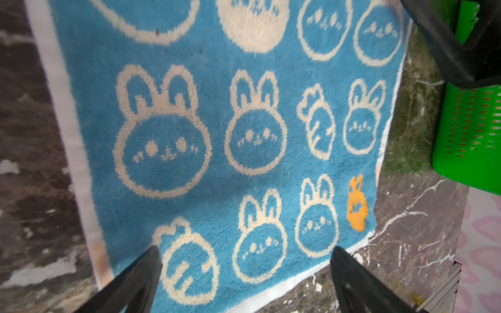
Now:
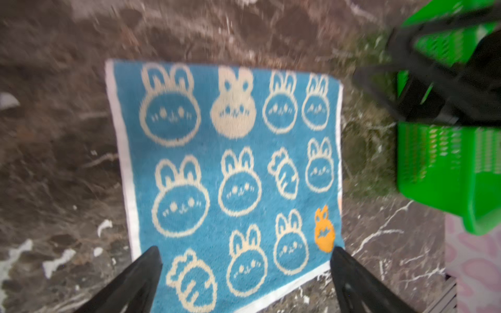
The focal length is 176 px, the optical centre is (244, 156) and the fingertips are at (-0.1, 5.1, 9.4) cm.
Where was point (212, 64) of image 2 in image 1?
out of view
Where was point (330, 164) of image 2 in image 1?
[375, 119]
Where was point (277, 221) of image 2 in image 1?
[303, 188]
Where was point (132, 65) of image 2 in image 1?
out of view
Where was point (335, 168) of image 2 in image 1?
[380, 126]
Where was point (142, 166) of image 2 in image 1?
[90, 68]
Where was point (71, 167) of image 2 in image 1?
out of view
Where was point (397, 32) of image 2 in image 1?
out of view
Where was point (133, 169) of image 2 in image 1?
[70, 69]
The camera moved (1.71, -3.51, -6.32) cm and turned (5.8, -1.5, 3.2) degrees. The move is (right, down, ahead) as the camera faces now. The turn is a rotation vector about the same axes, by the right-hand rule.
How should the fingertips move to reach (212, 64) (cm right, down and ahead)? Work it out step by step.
Same point in image 1: out of view, so can't triangulate
Estimated depth ~ 17.8 cm
Right of the camera ~ -3.2 cm
Down from the camera ~ -8.7 cm
Offset = (right, down, depth) - fingertips = (-3.2, -8.7, 17.8) - (-0.1, 5.1, 9.4) = (-3.1, -13.8, 8.4) cm
Would the fingertips close on that exact spot? no
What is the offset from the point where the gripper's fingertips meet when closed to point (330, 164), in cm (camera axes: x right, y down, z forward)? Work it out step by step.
Same point in image 1: (375, 119)
Lens distortion: small
Without the rotation = (375, 119) rotated by (-5.8, 1.5, -3.2) degrees = (378, 129)
Shift in x = 378 - 330 = 48 px
Pixels from centre = 378 - 244 = 134 px
Depth = (focal length * move right - pixels from centre * move ahead) / shift = (176 * 1.71 - 134 * (-6.32)) / 48 = (300.96 - (-846.88)) / 48 = 1147.84 / 48 = 23.9 cm
Right of the camera ~ 11.9 cm
Down from the camera ~ 1.0 cm
Offset = (right, down, depth) - fingertips = (11.9, 1.0, 23.9) - (-0.1, 5.1, 9.4) = (12.0, -4.1, 14.5) cm
Would the fingertips close on that exact spot? no
